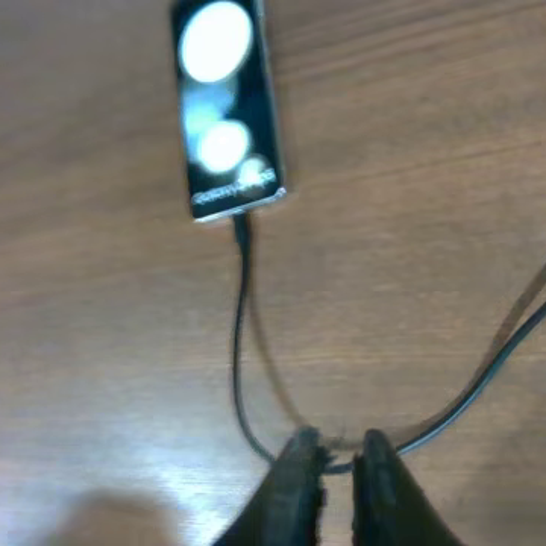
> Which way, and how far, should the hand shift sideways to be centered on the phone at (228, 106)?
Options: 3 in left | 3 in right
3 in left
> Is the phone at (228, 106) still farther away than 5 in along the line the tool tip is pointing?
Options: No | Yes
Yes
